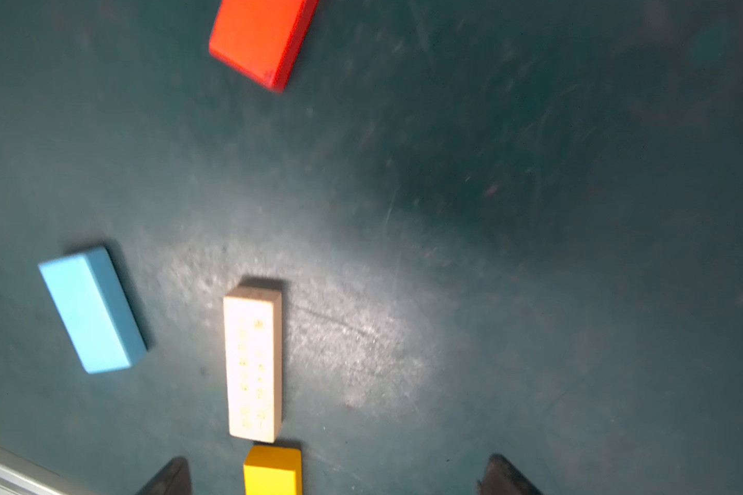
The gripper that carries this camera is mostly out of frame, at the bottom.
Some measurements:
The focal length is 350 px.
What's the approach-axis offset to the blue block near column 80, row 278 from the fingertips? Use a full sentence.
Along where the gripper points, the separation between its tips and the blue block near column 80, row 278 is 9.0 centimeters.
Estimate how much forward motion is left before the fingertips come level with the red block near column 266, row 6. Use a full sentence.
Along the gripper's pointing direction, the red block near column 266, row 6 lies ahead of the fingertips by 9.2 centimeters.
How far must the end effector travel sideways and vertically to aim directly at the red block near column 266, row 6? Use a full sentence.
Centering the claw on the red block near column 266, row 6 means moving it 2.2 centimeters to the left and 11.5 centimeters up.
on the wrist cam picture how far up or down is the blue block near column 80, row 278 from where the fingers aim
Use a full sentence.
Looking through the wrist camera, the vertical separation between the gripper's forward line and the blue block near column 80, row 278 is 1.4 centimeters up.
